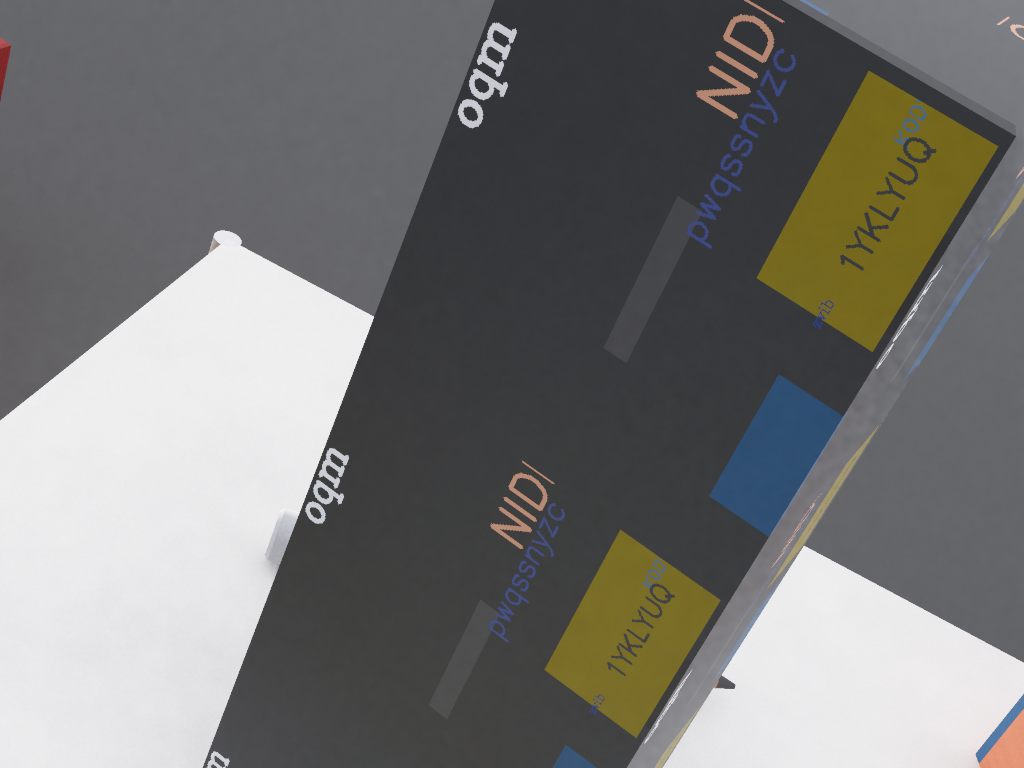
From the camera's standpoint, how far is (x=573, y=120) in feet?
0.69

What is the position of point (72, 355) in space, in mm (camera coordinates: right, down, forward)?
(-732, -47, 2661)

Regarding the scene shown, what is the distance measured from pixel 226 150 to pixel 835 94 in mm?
3252

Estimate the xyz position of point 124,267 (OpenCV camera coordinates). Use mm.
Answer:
(-704, -212, 2903)

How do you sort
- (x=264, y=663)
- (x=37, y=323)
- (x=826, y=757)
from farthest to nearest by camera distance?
(x=37, y=323)
(x=826, y=757)
(x=264, y=663)

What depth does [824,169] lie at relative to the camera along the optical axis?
7.71 inches

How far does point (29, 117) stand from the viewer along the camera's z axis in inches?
125.15

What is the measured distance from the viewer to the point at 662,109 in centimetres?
20.4

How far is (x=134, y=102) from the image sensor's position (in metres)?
3.37

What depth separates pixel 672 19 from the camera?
19.9 centimetres

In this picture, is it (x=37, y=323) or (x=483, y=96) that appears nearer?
(x=483, y=96)

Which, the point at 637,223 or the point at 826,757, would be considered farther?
the point at 826,757

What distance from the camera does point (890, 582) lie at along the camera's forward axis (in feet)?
9.79

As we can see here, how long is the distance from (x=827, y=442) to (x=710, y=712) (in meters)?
0.21

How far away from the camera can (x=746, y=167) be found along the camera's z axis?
7.91 inches

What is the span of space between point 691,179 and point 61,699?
0.20 m

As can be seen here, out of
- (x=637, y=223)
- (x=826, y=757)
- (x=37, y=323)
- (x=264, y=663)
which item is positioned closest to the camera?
(x=637, y=223)

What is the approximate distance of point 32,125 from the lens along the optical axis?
10.368 ft

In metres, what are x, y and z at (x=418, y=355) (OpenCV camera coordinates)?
(-0.014, -0.004, 0.238)

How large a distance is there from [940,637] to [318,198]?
9.670ft

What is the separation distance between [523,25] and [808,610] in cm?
28.1

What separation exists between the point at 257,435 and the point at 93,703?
4.14 inches
